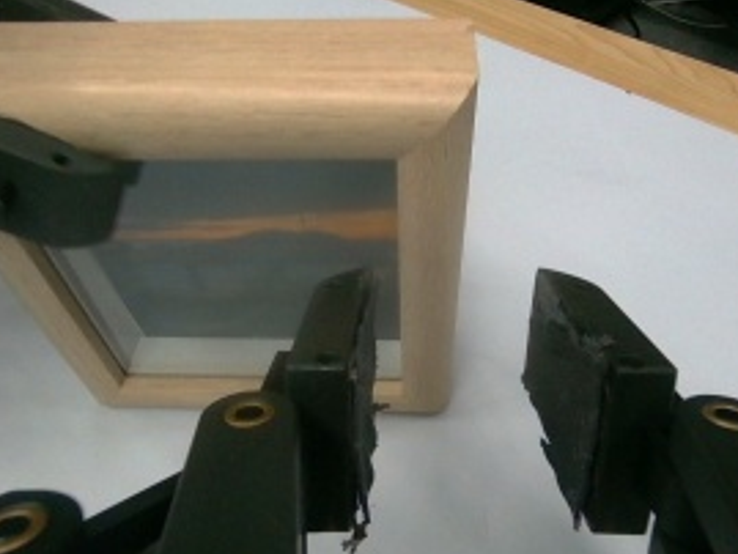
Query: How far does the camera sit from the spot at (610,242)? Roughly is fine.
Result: approximately 24cm
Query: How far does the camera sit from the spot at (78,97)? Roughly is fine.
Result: approximately 11cm
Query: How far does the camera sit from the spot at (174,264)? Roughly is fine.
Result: approximately 16cm
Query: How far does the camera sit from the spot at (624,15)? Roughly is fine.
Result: approximately 157cm
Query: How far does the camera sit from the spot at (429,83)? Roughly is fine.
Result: approximately 11cm
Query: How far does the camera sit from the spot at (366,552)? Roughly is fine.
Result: approximately 17cm
